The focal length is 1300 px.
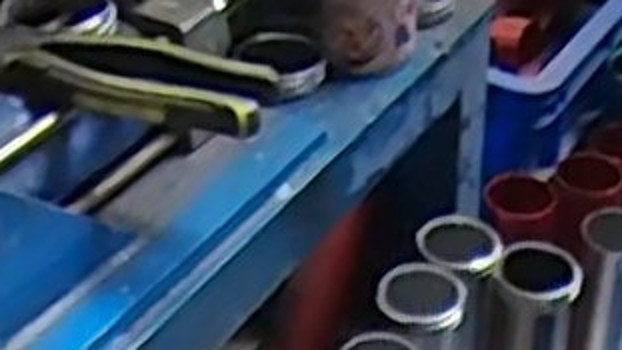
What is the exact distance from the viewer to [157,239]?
2.239 feet

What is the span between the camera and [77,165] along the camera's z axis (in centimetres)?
66.1

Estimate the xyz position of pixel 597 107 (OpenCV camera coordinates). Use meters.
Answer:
(0.251, -0.060, 1.131)

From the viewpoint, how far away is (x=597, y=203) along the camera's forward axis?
975 millimetres

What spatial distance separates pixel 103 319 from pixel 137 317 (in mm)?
20

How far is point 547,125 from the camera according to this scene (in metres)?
1.03

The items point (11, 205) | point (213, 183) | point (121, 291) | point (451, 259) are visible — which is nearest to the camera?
point (11, 205)

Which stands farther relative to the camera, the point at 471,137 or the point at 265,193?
the point at 471,137

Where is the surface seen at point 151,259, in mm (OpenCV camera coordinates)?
(-81, 43, 670)

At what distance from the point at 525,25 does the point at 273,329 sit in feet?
1.07

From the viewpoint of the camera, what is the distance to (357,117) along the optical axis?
792 millimetres

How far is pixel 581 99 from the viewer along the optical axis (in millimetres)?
1128

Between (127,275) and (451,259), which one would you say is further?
(451,259)

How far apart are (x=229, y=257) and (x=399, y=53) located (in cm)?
20.4

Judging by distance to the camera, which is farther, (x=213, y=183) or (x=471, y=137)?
(x=471, y=137)

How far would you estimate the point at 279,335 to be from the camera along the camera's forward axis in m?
1.08

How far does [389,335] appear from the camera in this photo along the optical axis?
858 millimetres

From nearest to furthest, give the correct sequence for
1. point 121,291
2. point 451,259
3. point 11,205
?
point 11,205 → point 121,291 → point 451,259

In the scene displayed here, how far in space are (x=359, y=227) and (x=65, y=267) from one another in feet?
1.41

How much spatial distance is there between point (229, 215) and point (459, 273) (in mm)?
249

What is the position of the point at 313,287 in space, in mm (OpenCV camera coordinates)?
(2, 89, 1042)

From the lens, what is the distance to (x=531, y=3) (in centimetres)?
111.5

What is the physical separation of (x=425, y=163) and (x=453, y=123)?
0.04 m
